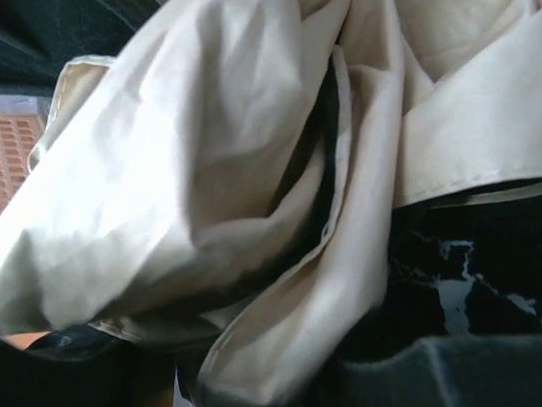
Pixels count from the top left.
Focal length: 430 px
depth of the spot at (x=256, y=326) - 0.07 m
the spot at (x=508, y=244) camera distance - 0.09 m
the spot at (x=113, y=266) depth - 0.07 m
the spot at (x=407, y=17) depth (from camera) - 0.10 m
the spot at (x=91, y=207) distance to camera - 0.07 m
